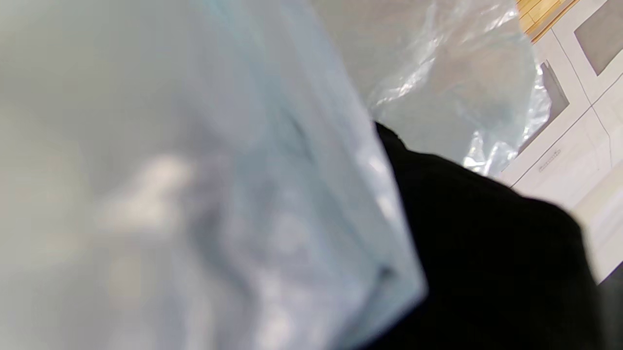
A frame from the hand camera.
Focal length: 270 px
Q1. How far off is the spot at pixel (613, 74) from whoever took this picture?
A1. around 20.9 inches

Q2. Along the viewing direction, how far away is the spot at pixel (544, 19)?
A2. around 19.3 inches

Q3. I'd like the distance from the camera to the spot at pixel (576, 156).
A3. around 21.8 inches

Q4. How far back from the lens is the spot at pixel (573, 167)?
A4. around 21.9 inches

Q5. How far apart are the spot at pixel (613, 74) and the spot at pixel (576, 156) in real space, point to point?
A5. around 7.1 inches

Q6. What's the camera depth reading for the spot at pixel (583, 66)?
A6. around 20.4 inches

